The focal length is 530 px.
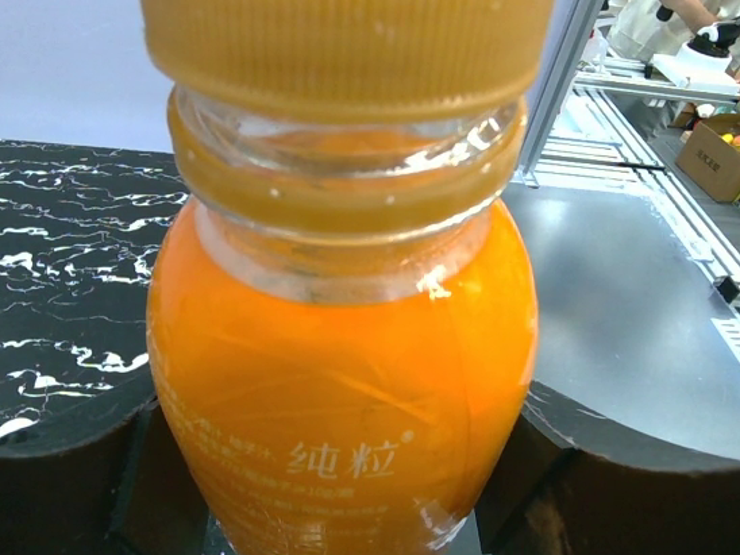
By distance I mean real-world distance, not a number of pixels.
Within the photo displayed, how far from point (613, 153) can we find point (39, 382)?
969 millimetres

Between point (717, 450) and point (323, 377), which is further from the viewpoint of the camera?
point (717, 450)

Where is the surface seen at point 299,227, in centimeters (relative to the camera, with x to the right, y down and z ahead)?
(-0.8, -0.6, 6.1)

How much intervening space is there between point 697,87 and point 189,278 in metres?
1.428

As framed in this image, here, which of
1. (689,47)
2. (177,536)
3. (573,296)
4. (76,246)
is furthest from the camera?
(689,47)

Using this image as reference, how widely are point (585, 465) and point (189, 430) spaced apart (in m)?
0.058

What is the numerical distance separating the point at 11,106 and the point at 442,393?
94.2cm

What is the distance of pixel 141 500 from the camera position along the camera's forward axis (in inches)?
3.21

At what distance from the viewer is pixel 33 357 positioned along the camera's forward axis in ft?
1.647

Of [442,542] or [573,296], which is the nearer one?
[442,542]

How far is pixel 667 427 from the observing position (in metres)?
0.549

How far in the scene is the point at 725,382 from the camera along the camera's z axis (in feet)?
1.987

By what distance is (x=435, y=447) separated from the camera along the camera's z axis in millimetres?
77

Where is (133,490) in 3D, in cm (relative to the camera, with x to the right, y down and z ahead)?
(-3.6, 3.3, 7.9)

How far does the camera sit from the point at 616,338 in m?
0.632

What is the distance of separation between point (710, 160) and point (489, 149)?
3061 millimetres

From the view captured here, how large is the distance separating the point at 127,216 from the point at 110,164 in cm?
13.4

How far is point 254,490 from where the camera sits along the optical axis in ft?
0.270

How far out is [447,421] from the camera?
0.249 feet

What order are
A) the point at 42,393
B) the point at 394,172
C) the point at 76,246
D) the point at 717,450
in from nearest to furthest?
the point at 394,172 < the point at 42,393 < the point at 717,450 < the point at 76,246

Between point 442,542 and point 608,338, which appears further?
point 608,338

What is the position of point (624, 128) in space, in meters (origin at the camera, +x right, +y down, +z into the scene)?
(0.511, -0.299, 1.070)

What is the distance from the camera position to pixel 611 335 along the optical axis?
63.4cm
